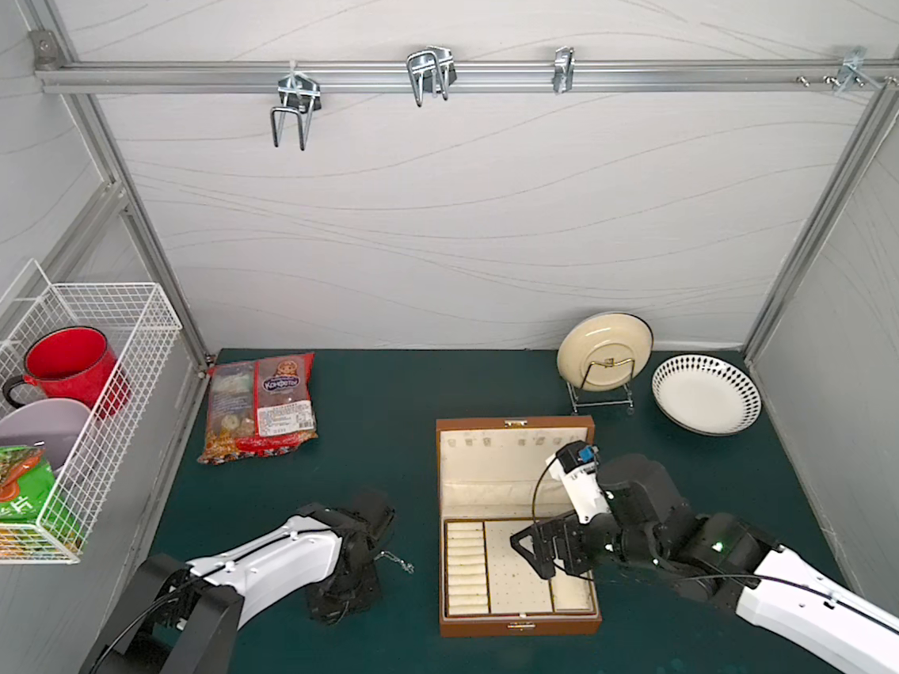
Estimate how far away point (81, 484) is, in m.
0.603
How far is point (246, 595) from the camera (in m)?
0.491
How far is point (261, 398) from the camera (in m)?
1.103
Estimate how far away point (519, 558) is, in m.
0.717
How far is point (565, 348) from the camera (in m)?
1.051
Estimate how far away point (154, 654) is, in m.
0.461
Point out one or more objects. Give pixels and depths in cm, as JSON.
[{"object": "thin jewelry chain", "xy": [410, 569], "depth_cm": 93.0}, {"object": "green snack bag", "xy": [5, 484], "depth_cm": 54.2}, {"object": "cream plate on stand", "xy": [602, 352], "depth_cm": 103.0}, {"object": "red enamel mug", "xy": [75, 361], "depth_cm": 66.6}, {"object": "grey plate in basket", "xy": [62, 420], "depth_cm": 63.9}, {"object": "wire plate stand", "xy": [626, 403], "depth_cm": 112.1}]
